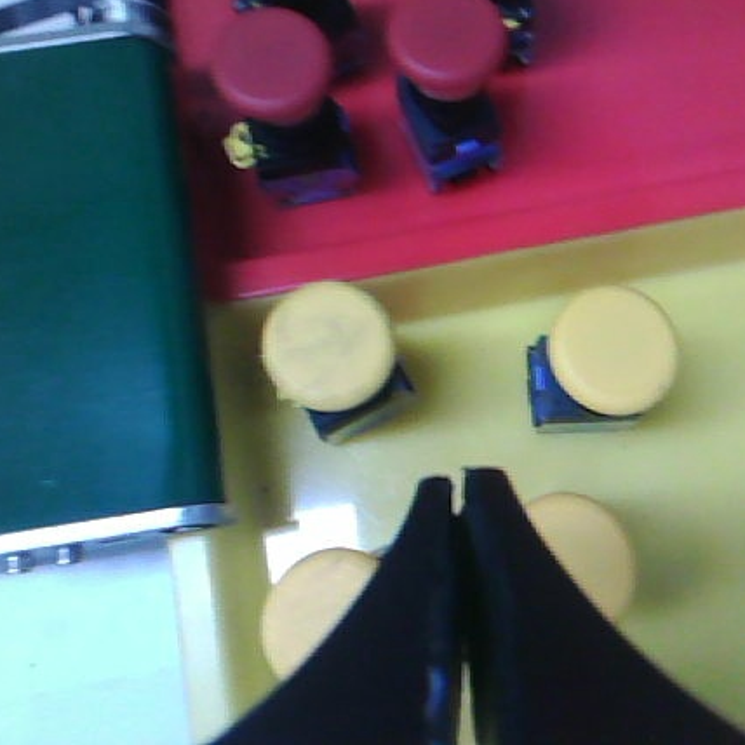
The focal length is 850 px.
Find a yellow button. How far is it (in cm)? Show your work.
Position in the image: (613, 345)
Endpoints: (612, 286), (612, 415)
Size in pixels = 415 - 286 = 129 px
Physical size: about 3.8 cm
Depth = focal length * physical size / size in pixels = 850 * 3.8 / 129 = 25.0 cm
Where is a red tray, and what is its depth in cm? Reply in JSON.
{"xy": [737, 56], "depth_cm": 36.5}
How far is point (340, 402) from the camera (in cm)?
24.3
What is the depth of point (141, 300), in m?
0.253
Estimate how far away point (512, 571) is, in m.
0.086
